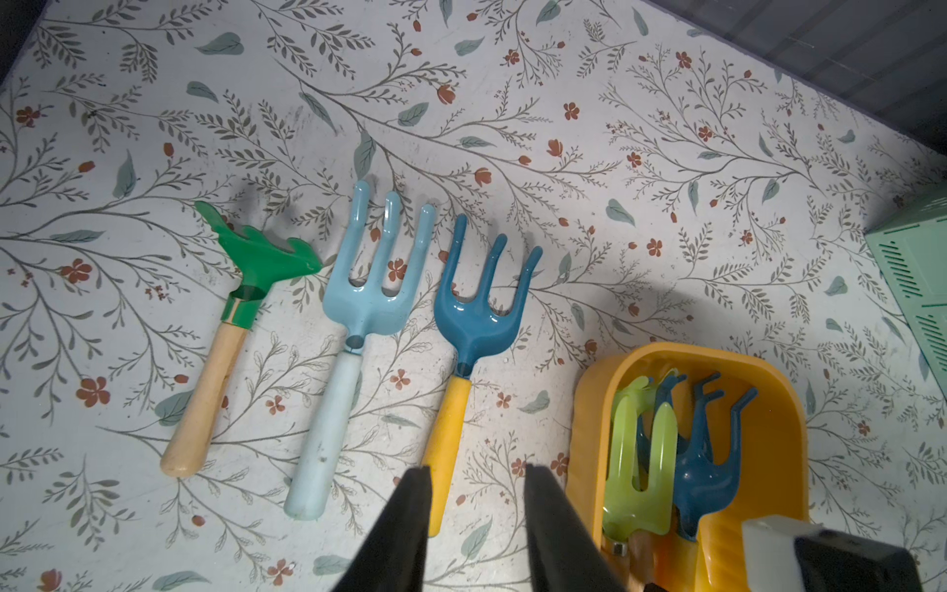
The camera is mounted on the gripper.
Prompt: Tell me if the tool tip is pointed at the light blue fork at (360,307) with no more than 5 cm of miss. Reply YES or NO.
Response: NO

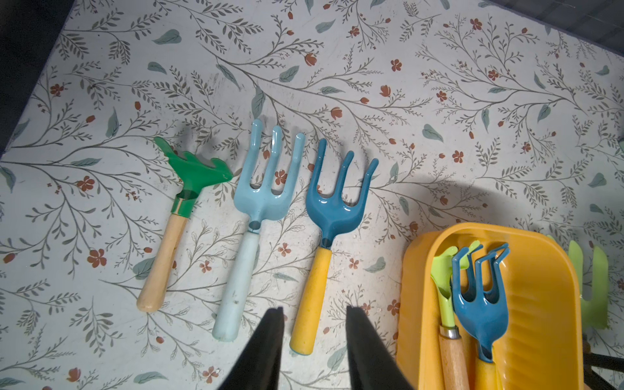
Prompt: Tell me if the tool tip is pointed at the blue fork at (336,217) with no more than 3 cm of miss. Reply YES or NO.
Response: NO

